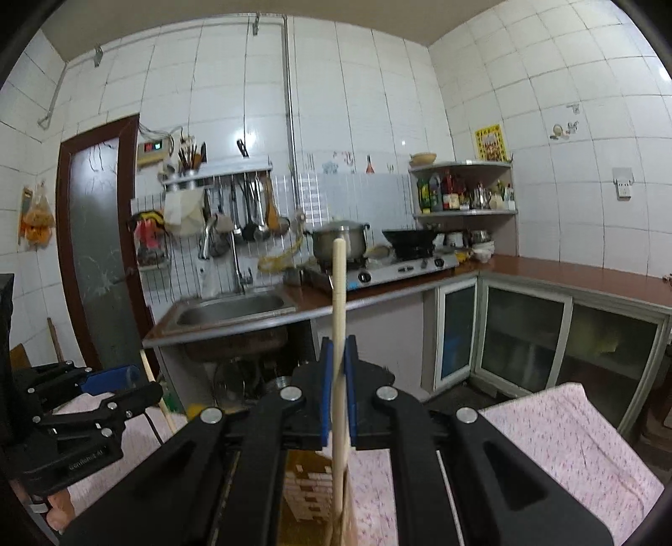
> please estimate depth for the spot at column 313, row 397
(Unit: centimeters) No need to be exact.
approx. 8 centimeters
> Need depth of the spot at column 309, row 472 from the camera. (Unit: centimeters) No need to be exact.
approx. 16 centimeters
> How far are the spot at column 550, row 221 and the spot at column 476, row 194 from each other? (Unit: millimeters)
approx. 537 millimeters
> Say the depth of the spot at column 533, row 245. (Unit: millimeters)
approx. 1335 millimeters
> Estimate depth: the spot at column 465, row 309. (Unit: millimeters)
approx. 1214 millimeters
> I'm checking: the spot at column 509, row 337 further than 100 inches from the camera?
no
